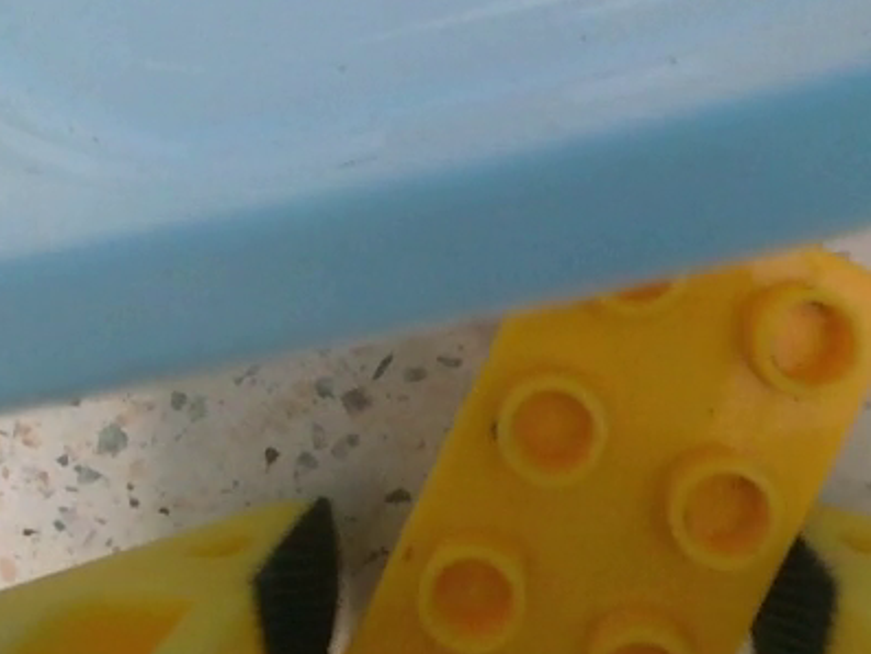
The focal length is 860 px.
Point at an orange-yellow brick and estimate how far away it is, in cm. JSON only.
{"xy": [639, 453], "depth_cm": 7.5}
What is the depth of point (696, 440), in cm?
7.5
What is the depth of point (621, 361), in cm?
7.5
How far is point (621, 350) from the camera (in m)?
0.075
